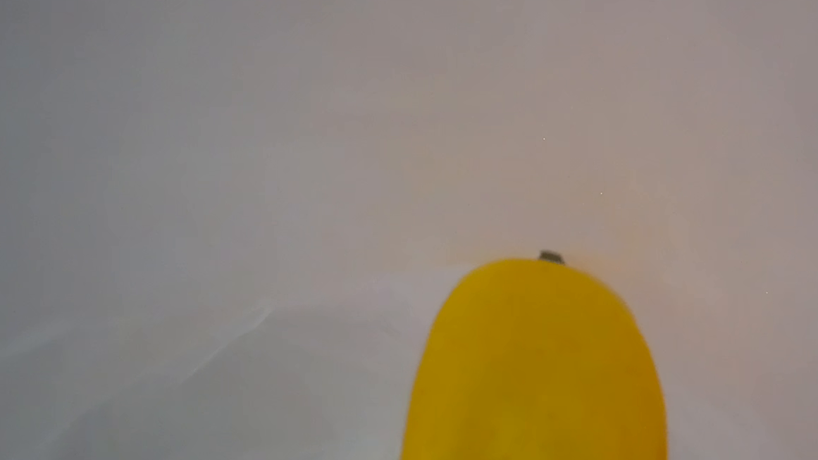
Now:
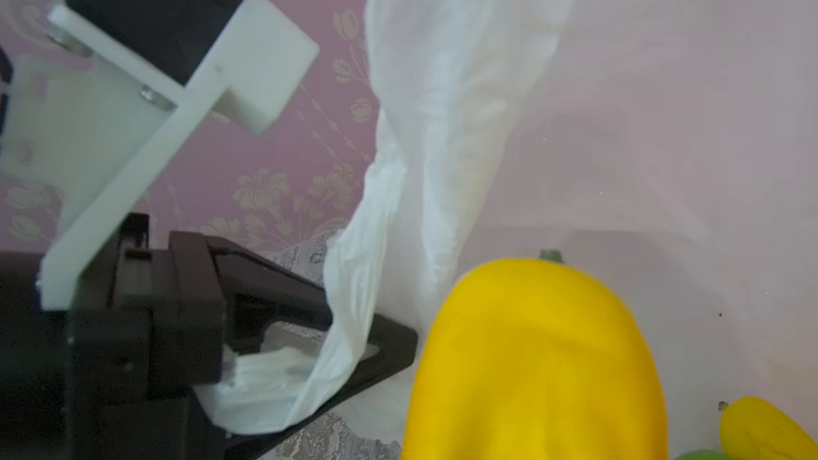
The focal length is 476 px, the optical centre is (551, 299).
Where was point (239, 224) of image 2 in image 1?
out of view
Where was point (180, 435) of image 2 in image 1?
out of view
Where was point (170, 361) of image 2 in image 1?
out of view
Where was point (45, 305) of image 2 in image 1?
out of view
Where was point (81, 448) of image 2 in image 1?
out of view
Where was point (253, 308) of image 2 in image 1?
out of view
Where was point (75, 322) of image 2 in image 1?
out of view
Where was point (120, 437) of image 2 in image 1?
out of view
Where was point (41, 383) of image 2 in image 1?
out of view
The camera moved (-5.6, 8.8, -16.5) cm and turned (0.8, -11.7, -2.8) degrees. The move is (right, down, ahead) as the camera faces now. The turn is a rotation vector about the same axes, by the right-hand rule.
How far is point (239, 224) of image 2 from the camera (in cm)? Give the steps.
In image 1: out of view, so can't triangulate
Depth by eye ≈ 48.9 cm
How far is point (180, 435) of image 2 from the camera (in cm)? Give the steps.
In image 1: out of view, so can't triangulate
Depth by eye ≈ 12.0 cm
